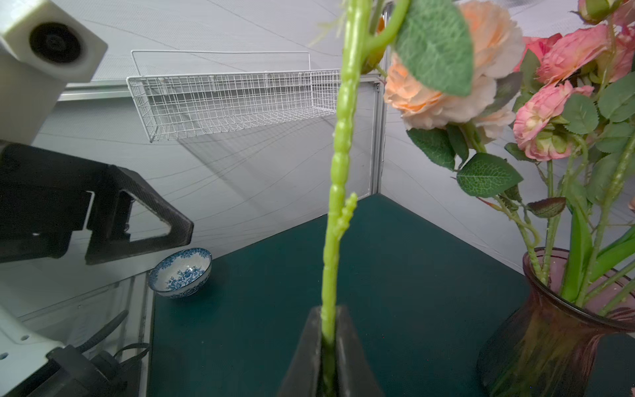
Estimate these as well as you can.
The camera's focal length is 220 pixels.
Relative to the camera, the spot at 389,236 sits at a depth of 64.3 cm.
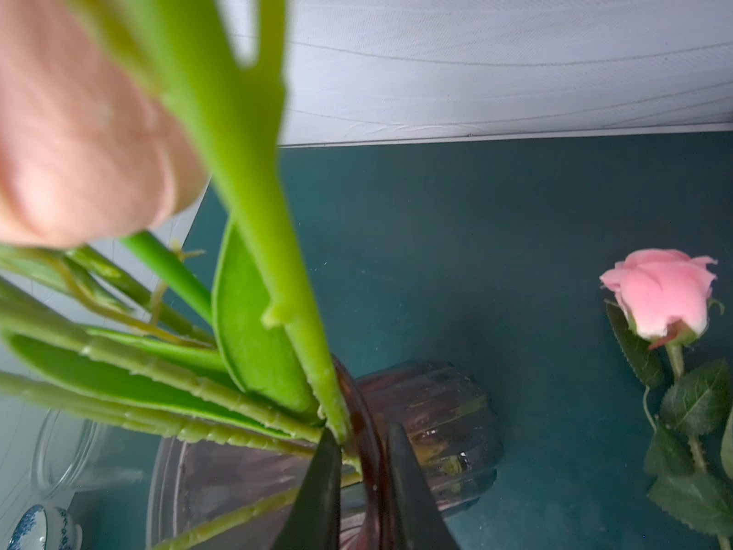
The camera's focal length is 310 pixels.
Relative to the camera, the spot at 637,217 sits at a depth of 24.4 cm.
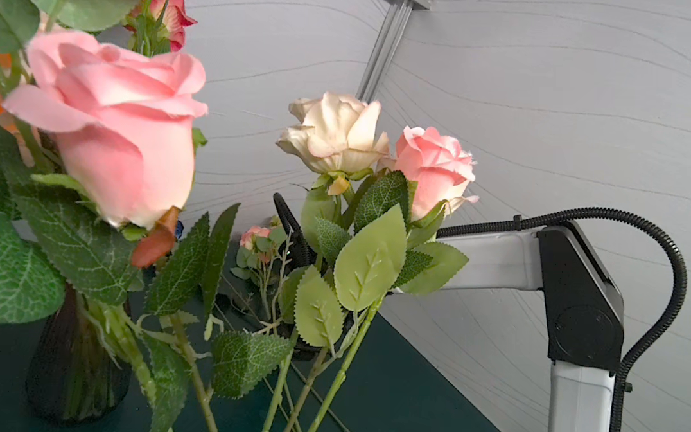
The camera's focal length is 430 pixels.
Relative to the camera, the spot at 53,306 sits at a depth of 13.9 cm.
